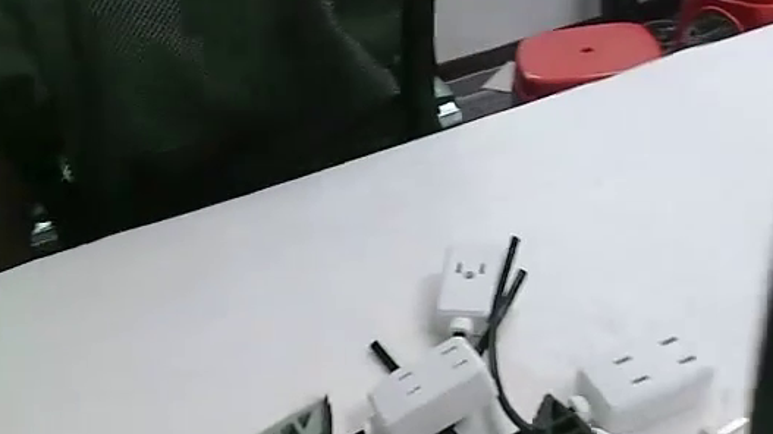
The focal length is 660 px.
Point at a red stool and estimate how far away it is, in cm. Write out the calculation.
Pixel: (588, 53)
Opposite edges: (514, 73), (650, 31)
Span in the image = √((650 - 514)² + (73 - 31)²) = 142 px
Real span ≈ 28.8 cm
Distance = focal length · real span / span in the image = 660 · 28.8 / 142 = 133.9 cm
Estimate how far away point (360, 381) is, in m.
0.297
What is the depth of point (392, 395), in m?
0.268
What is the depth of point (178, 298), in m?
0.374
